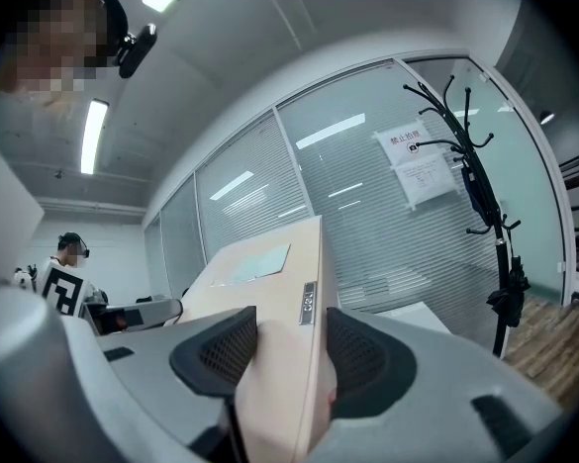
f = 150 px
viewer distance to the point at (319, 170):
869mm
depth of the point at (163, 137):
1896mm
the point at (276, 111) z-depth:
1010mm
3D dist the point at (166, 160) to the point at (389, 312):
3305mm
